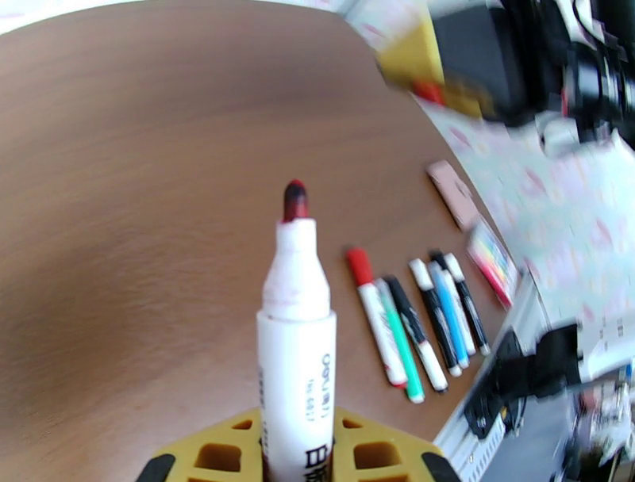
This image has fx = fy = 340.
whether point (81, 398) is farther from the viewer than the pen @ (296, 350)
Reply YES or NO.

YES

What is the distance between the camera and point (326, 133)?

0.394 metres

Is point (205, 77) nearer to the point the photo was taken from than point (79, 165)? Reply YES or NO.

NO

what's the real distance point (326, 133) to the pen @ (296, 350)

0.378 metres

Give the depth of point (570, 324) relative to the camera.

0.307 metres

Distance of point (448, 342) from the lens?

0.352 metres

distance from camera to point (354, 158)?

0.402 metres

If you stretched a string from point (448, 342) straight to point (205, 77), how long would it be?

0.415 metres

